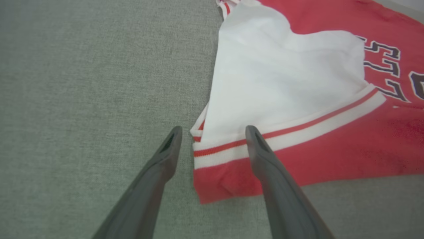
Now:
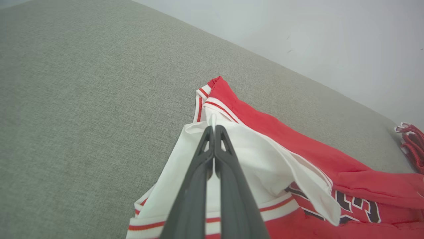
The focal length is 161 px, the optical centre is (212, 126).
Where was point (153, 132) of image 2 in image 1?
[182, 53]
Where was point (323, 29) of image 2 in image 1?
out of view
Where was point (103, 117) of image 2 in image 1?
[116, 47]
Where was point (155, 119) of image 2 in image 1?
[179, 38]
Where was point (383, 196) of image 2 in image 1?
out of view
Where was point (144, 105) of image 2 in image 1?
[160, 25]
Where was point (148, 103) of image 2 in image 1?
[164, 22]
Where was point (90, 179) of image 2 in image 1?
[126, 117]
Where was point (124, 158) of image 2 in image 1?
[158, 87]
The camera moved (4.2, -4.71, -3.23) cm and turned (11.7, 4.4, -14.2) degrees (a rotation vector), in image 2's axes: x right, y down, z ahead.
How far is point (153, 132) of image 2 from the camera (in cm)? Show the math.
In image 1: (182, 53)
Lens distortion: small
Corrected for the turn = (182, 53) rotated by (-11.7, -4.4, 14.2) degrees = (186, 83)
Parallax in y = 83 - 132 = -49 px
Pixels from centre = 83 - 126 = -43 px
Depth = (focal length · move down - pixels from centre · move ahead) / parallax = (161 · (-4.71) - (-43) · (-3.23)) / (-49) = (-758.31 - 138.89) / (-49) = -897.2 / (-49) = 18.3 cm
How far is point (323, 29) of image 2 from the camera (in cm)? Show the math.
In image 1: out of view, so can't triangulate
Depth ≈ 50.1 cm
